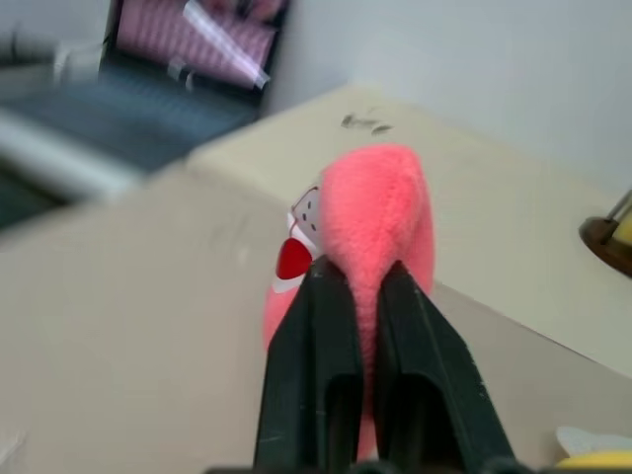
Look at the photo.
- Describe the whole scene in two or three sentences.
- A dark two-fingered gripper holds up a pinkish-red cloth-like item with a white and red printed design. Behind it is a beige surface with a pale board or panel, a small round brown object at the right edge and something yellow in the lower right corner. A blurry, dark laptop-like object sits in the upper left.
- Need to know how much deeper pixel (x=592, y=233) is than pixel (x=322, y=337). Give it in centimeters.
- 36.0 centimeters.
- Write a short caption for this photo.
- Gripper holding a pinkish-red cloth above a beige surface
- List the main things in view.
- Dark gripper, pinkish-red cloth, beige surface, laptop-like object, round brown object, yellow object
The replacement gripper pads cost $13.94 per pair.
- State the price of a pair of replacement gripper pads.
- $13.94
